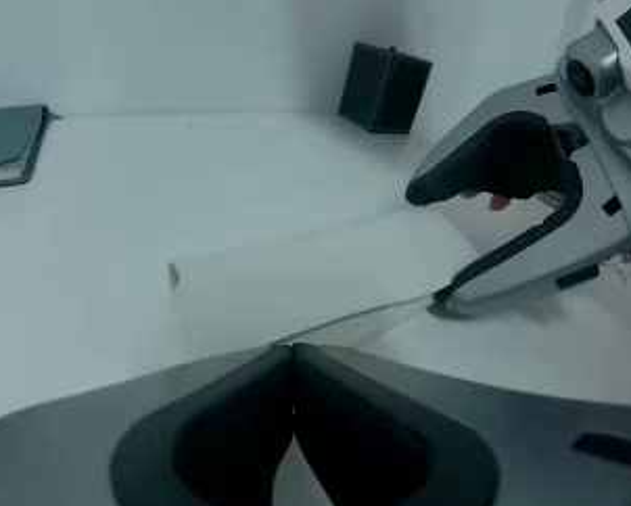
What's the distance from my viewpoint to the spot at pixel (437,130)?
Around 68 cm.
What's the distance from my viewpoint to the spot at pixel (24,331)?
Around 11 cm.
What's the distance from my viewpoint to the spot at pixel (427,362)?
Around 16 cm.
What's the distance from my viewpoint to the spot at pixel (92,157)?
Around 22 cm.
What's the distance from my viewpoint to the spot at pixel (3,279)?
Around 12 cm.
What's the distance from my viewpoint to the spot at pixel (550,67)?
Around 55 cm.
